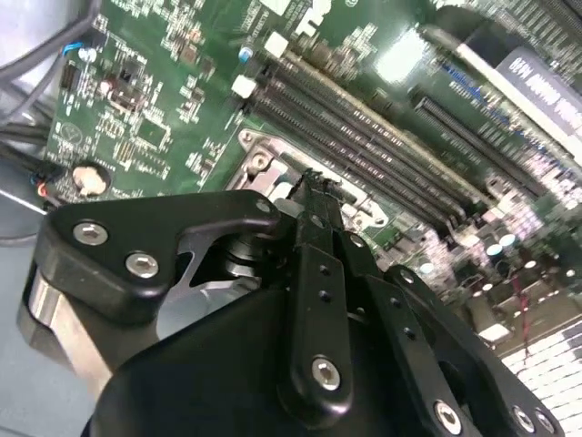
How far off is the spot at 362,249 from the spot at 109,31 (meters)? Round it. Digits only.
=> 0.16
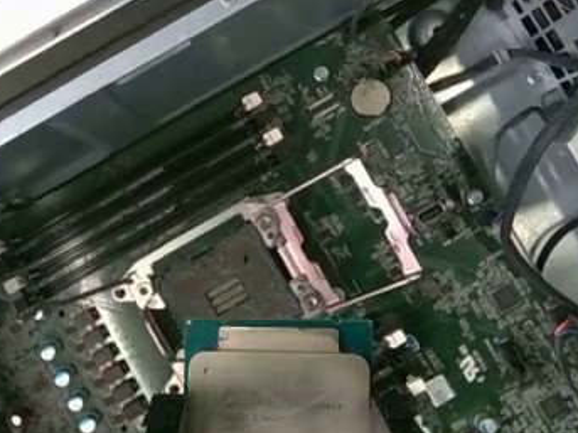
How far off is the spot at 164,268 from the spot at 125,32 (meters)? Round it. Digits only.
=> 0.17
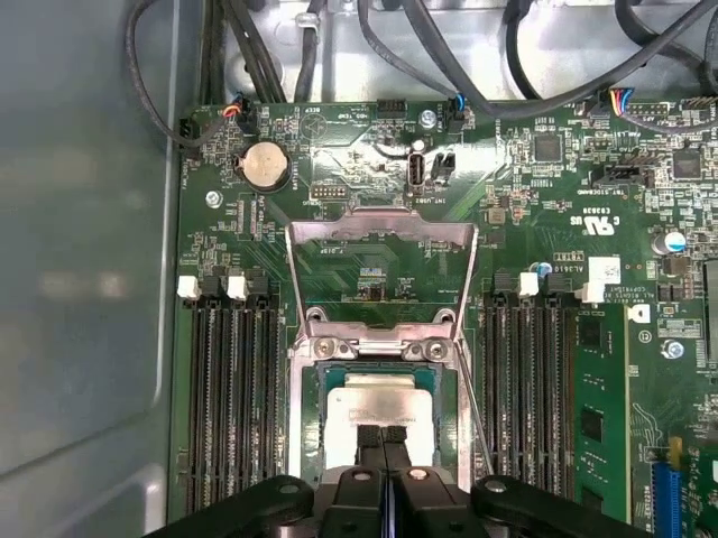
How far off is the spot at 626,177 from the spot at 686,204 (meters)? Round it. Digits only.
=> 0.03
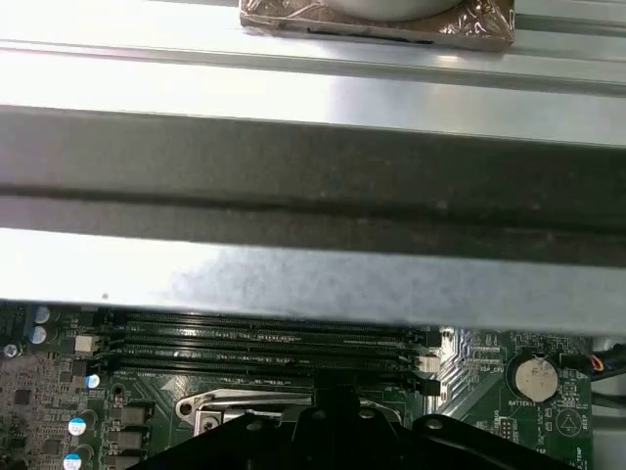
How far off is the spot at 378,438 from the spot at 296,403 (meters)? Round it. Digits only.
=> 0.08
